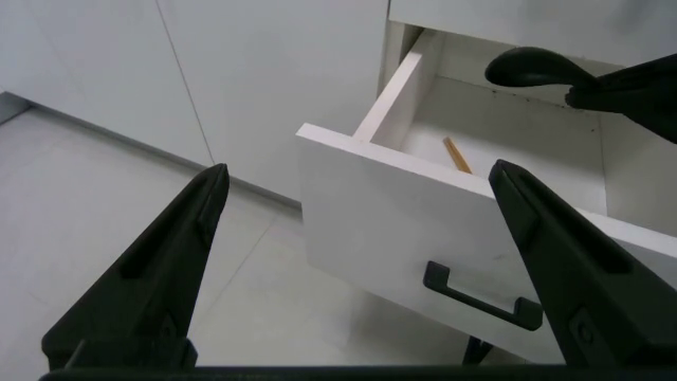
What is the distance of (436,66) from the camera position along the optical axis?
57.5cm

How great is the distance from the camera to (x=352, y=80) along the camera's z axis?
1.624 feet

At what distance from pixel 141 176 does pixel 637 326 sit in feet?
3.334

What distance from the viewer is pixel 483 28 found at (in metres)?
0.384

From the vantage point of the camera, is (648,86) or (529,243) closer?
(529,243)

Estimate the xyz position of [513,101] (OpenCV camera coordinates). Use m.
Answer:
(0.301, -0.163, 0.589)

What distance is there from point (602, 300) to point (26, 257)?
1025 millimetres

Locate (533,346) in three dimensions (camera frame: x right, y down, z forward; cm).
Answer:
(20.1, 15.4, 35.2)

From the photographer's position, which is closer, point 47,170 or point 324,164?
point 324,164

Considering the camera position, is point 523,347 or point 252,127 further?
point 252,127

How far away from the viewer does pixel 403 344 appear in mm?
651

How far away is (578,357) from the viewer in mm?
84

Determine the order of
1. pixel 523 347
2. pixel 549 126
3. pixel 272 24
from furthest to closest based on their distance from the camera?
pixel 549 126 > pixel 272 24 > pixel 523 347

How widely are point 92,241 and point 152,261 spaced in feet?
2.881

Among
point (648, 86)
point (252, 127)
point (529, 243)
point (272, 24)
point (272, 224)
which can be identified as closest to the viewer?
point (529, 243)

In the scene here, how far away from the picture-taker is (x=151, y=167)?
91.9 cm

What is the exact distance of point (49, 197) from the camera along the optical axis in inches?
33.93

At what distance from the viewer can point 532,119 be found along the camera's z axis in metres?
0.564

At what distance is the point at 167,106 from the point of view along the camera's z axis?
717 millimetres

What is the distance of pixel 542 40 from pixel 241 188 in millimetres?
701

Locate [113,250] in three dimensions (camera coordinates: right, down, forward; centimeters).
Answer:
(-50.7, 12.3, 77.5)

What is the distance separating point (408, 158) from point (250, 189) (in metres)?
0.666

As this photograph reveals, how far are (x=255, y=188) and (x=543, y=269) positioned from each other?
0.808 m
